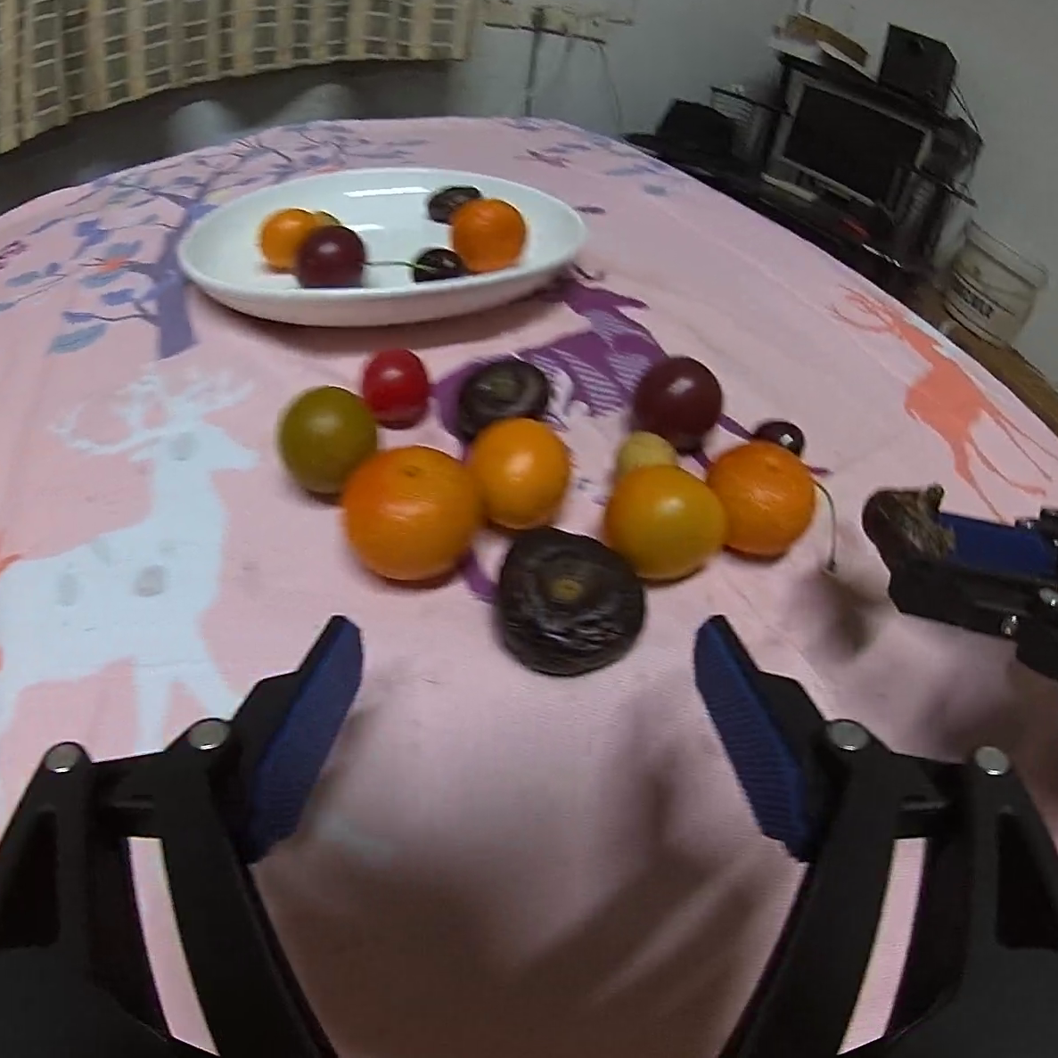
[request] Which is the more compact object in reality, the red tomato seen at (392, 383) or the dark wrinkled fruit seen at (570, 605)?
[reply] the red tomato
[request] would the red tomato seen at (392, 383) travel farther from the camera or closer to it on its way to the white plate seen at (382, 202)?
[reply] farther
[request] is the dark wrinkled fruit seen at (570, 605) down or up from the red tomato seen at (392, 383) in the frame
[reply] down
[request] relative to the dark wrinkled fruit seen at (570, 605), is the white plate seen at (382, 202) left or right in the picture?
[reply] left
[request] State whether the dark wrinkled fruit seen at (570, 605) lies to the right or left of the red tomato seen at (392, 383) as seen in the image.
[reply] right
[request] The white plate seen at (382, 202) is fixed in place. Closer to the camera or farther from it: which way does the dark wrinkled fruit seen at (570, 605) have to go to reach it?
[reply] farther
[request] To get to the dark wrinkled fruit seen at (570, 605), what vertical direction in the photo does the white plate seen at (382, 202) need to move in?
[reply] down
